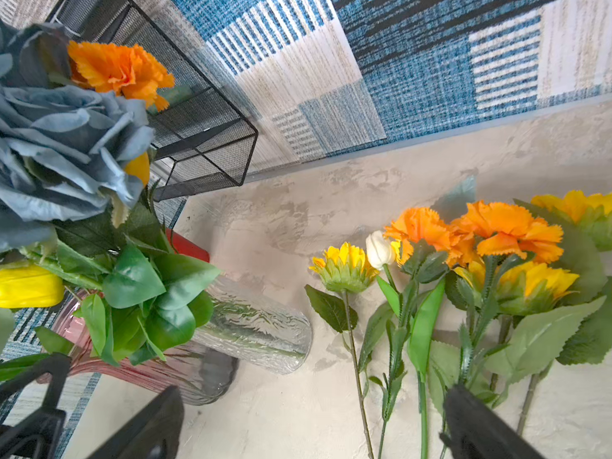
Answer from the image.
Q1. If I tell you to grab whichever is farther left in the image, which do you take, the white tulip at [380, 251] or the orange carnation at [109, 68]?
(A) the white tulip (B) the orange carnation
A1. B

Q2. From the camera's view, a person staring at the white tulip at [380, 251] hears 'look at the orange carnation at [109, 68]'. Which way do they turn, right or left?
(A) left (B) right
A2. A

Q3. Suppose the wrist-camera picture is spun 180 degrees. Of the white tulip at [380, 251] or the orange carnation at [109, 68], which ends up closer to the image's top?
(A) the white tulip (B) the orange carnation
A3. A

